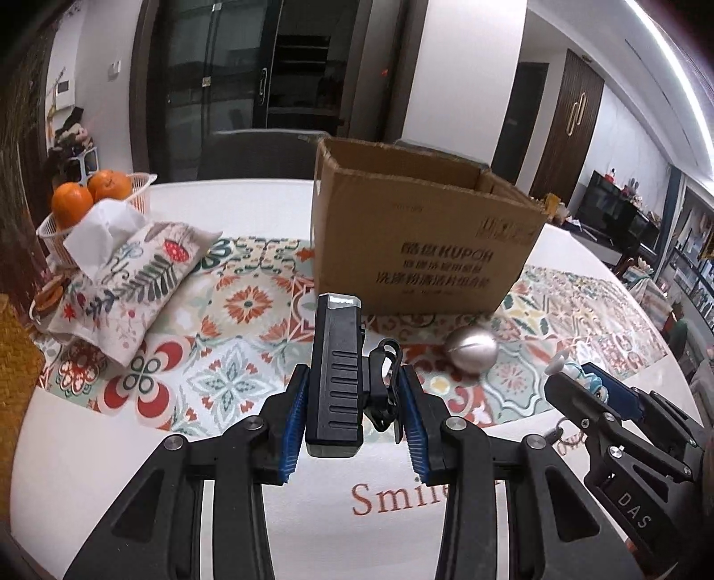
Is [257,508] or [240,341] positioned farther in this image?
[240,341]

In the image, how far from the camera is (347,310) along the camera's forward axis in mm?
120

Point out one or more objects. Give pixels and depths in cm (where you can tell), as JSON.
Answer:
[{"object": "table", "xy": [89, 469]}, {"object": "fabric-covered tissue holder", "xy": [134, 267], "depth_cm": 20.4}, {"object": "white plastic basket", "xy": [143, 187]}]

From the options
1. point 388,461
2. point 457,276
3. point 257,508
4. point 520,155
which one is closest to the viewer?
point 257,508

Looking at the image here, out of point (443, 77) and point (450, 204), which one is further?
point (443, 77)

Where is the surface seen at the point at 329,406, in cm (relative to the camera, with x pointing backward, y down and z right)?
(-8.9, 3.5, -0.8)

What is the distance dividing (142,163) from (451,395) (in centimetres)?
185.5

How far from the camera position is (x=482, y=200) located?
0.203m

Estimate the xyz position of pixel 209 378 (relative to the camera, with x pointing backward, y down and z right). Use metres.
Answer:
(-0.203, 0.064, -0.122)

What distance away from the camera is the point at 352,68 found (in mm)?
1115

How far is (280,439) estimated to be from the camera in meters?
0.071

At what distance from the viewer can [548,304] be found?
0.364 meters

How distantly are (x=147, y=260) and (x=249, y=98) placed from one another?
54.60 inches

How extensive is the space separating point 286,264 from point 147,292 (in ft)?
0.568

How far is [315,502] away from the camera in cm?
14.8

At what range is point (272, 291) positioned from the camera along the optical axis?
29.4cm

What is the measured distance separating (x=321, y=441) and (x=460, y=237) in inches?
8.22

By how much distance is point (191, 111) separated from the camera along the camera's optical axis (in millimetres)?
1045
